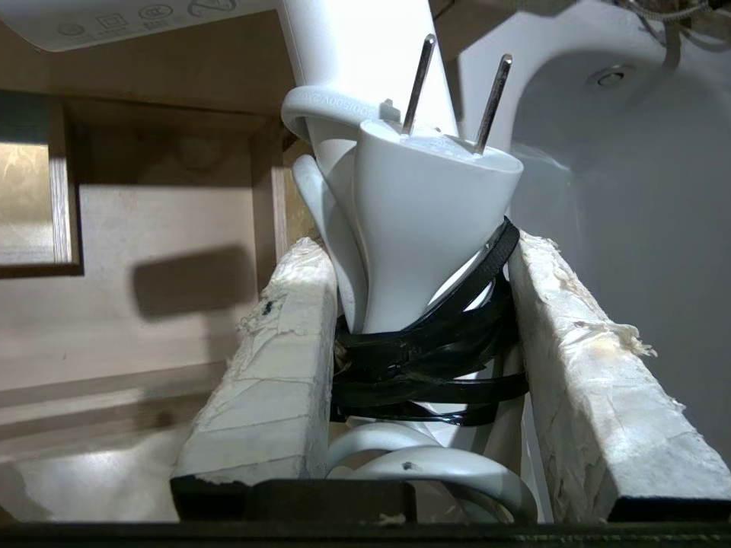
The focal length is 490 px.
Depth to the surface at 665,136, please. No need to be exact. -> 36in
Identify whichever of the surface at 703,339 and the surface at 563,179 lies farther from the camera. -> the surface at 563,179
How far apart, point to point, are the surface at 585,174 and the surface at 130,355? No need to be exact. -> 39in
Depth estimate for the surface at 164,269, please. No need to be exact. -> 28in
Which is further off, the surface at 130,355 or the surface at 597,204? -> the surface at 597,204
Estimate how far from the lens the surface at 585,174 is. No need to be exact. -> 44in
